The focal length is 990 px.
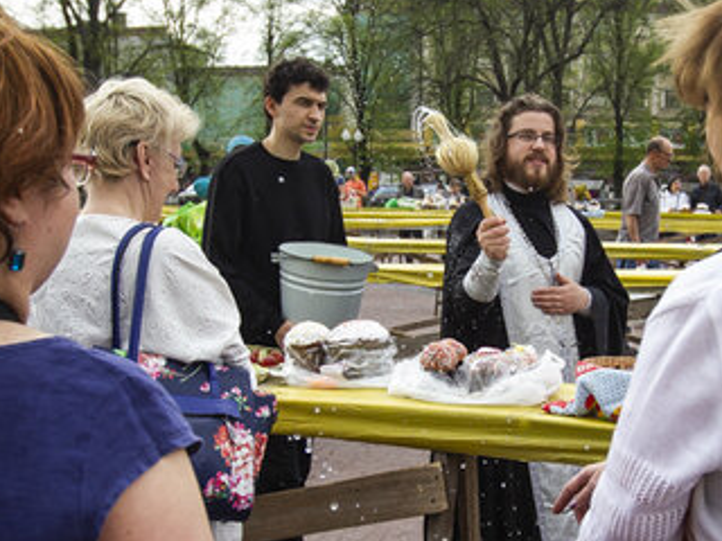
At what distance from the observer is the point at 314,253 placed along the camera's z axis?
3.50m

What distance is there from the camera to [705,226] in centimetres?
1663

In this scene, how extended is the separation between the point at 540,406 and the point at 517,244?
0.87 metres

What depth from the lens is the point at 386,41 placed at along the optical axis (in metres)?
42.5

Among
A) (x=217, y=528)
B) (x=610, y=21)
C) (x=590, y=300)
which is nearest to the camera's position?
(x=217, y=528)

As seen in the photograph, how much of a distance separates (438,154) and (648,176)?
915cm

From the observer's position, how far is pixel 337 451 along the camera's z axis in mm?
6839

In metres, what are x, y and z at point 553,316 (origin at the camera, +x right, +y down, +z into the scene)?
(0.72, 0.17, 3.59)

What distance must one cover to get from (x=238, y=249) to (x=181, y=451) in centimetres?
313

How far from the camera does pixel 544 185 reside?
11.9 feet

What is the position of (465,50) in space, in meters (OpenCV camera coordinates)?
(4.36, -8.86, 40.52)

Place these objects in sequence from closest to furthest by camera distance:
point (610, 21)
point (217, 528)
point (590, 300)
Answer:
1. point (217, 528)
2. point (590, 300)
3. point (610, 21)

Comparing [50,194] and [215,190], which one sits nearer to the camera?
[50,194]

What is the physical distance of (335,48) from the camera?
4320 cm

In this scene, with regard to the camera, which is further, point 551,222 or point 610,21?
point 610,21

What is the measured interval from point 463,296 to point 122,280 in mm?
1515

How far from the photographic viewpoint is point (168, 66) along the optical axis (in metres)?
31.4

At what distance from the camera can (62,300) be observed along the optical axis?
96.6 inches

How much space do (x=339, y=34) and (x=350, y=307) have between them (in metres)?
40.7

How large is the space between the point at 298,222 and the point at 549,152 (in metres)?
1.15

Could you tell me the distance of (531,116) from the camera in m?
3.64

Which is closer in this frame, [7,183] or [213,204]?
[7,183]

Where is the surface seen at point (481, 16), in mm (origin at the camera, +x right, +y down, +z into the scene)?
(4820, -9862, 39091)
